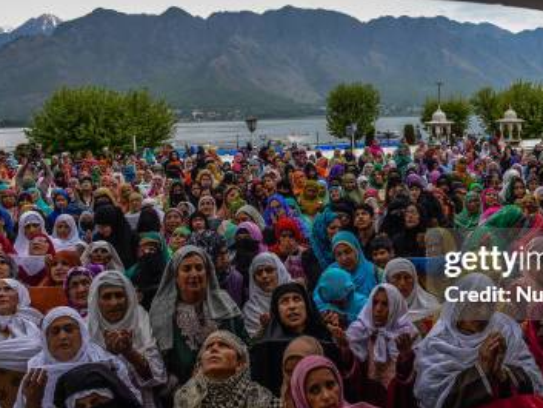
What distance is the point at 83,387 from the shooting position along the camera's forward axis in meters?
2.96

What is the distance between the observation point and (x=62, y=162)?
19343 millimetres

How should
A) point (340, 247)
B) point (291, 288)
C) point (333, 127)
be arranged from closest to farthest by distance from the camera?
point (291, 288) < point (340, 247) < point (333, 127)

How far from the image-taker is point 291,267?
212 inches

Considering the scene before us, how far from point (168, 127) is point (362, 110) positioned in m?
16.5

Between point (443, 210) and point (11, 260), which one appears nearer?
point (11, 260)

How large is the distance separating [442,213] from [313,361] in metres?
4.63

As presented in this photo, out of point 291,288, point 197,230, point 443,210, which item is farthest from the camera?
point 443,210

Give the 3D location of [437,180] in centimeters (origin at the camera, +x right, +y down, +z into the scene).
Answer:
(232, -32, 964)

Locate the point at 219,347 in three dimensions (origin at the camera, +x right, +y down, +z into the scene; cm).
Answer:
(-22, 60, 303)

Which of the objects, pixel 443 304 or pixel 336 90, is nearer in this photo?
pixel 443 304

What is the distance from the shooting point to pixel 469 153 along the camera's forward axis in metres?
18.8

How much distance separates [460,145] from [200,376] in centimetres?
2139

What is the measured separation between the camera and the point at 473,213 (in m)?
7.51

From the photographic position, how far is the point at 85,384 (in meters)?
2.97

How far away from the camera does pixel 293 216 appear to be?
7.37 metres

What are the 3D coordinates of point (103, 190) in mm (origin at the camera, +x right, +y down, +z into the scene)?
(-1850, -157, 8043)

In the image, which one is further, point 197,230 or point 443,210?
point 443,210

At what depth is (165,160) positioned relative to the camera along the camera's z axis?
1708 centimetres

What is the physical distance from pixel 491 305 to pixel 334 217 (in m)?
2.56

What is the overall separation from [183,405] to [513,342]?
1.48 m

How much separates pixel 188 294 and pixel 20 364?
2.86 feet

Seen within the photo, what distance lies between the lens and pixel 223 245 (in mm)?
5579
